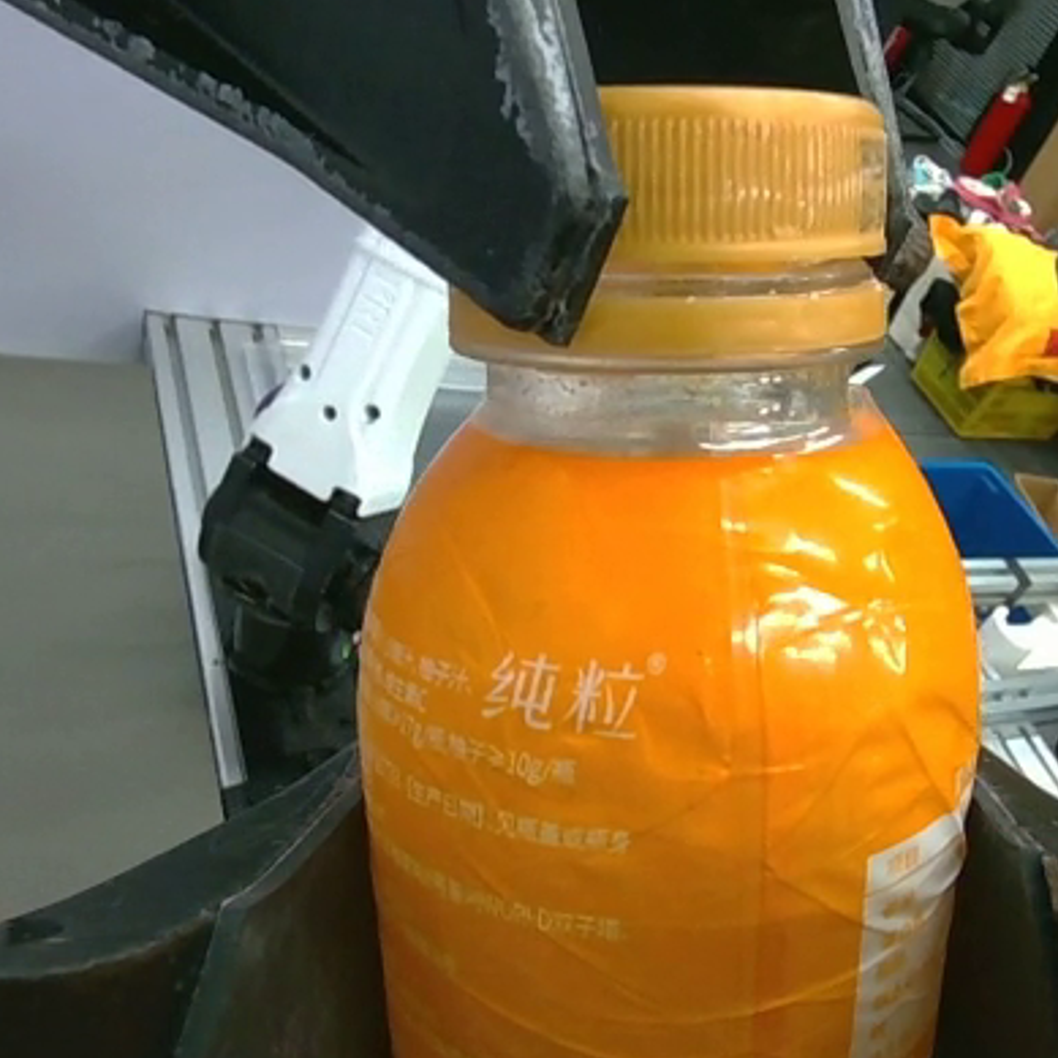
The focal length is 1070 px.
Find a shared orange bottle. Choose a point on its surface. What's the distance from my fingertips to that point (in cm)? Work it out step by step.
Where the fingertips would meet: pixel (665, 731), depth ≈ 14.9 cm
Shared orange bottle: pixel (673, 645), depth ≈ 8.3 cm
Forward = object depth − fingertip depth = 8.3 − 14.9 = -6.6 cm
Right of the fingertips ≈ 0.0 cm
Down from the fingertips ≈ -1.5 cm
Distance = √(forward² + right² + down²) = √((-6.6)² + 0.0² + (-1.5)²) = 6.8 cm
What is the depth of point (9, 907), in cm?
46.1
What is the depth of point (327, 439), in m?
0.471
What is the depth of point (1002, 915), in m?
0.093
